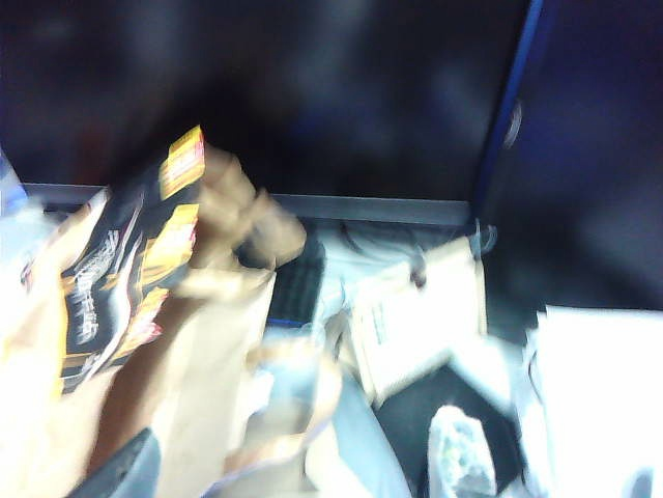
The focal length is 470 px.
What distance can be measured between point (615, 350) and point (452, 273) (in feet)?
0.619

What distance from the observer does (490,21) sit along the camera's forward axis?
47.5 cm

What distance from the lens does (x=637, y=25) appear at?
0.391 m

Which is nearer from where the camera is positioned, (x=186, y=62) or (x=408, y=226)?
(x=186, y=62)

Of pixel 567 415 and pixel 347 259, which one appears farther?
pixel 347 259

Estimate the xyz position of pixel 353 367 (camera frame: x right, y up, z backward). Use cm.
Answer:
(2.1, -15.2, -59.7)

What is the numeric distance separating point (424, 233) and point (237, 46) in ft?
1.368

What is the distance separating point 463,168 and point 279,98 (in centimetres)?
24.6

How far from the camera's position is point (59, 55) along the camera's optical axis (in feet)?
1.723

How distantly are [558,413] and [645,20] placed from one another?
0.356 m

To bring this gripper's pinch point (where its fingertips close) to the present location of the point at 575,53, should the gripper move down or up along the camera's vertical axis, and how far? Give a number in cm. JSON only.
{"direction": "up", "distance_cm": 21.3}

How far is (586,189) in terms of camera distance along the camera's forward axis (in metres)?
0.502

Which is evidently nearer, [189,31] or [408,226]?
[189,31]

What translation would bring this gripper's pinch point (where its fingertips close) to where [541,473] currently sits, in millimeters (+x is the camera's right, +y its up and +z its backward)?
(206, -181, -361)

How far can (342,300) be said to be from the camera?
54.6 cm

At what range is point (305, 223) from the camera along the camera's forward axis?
78.7 centimetres

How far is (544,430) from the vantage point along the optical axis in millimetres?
467

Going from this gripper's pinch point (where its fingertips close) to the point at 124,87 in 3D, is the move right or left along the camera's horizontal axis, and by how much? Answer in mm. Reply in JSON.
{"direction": "left", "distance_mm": 238}

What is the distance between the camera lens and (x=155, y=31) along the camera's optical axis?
1.654 ft

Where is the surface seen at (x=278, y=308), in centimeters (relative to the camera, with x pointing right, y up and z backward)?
(-8.3, -8.6, -66.2)

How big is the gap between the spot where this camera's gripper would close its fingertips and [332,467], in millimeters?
494

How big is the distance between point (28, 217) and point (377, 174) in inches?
24.94

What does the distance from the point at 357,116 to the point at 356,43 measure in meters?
0.086

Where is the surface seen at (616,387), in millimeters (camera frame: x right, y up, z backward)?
(277, -139, -470)

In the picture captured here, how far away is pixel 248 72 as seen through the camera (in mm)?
531
